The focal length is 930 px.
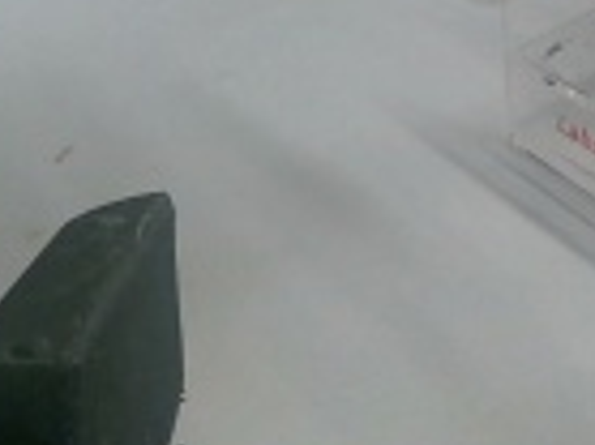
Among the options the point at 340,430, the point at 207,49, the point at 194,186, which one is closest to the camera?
the point at 340,430

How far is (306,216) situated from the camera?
0.286 m

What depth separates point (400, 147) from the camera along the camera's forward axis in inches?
11.92

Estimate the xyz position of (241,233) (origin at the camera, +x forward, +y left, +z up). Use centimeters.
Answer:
(28.5, 1.6, -0.4)

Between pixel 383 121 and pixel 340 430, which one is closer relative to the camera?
pixel 340 430

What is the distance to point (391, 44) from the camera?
34.8cm

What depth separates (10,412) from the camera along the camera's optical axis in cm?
7.4

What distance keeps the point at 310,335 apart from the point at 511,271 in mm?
58

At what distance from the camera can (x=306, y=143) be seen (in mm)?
313

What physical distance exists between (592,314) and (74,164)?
0.597 ft

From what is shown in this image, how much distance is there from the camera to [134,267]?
9.0 centimetres

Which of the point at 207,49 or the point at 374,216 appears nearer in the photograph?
the point at 374,216

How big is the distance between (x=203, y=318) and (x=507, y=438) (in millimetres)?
92

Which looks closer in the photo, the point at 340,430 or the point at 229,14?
the point at 340,430

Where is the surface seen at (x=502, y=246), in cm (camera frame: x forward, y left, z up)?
(26.2, -5.9, -0.7)

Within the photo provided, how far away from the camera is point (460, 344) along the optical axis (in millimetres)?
237

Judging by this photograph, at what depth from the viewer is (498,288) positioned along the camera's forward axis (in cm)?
24.9

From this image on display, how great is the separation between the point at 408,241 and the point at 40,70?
0.598 ft

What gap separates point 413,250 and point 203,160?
86 millimetres

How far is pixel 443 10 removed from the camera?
361 mm

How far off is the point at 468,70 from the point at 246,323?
0.428 feet

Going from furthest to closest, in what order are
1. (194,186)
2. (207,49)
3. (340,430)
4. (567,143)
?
(207,49)
(194,186)
(567,143)
(340,430)

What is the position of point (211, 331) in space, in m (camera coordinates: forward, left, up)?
(0.257, 0.023, -0.030)
